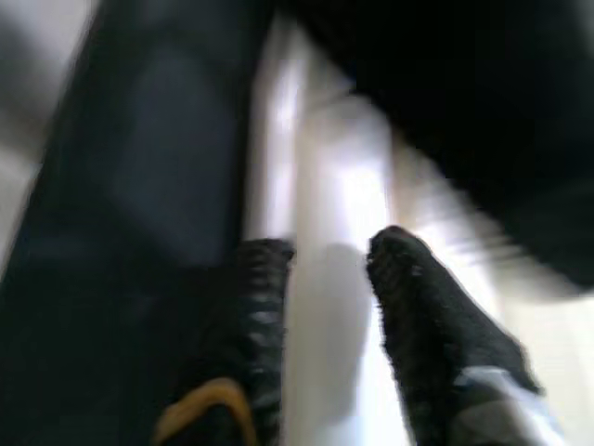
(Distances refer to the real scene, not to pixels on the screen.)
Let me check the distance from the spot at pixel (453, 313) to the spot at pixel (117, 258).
112 millimeters
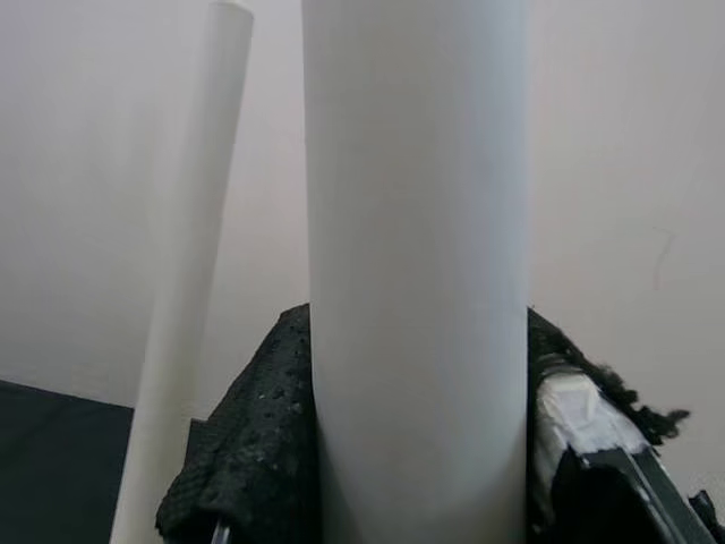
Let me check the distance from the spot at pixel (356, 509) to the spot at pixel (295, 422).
15 millimeters
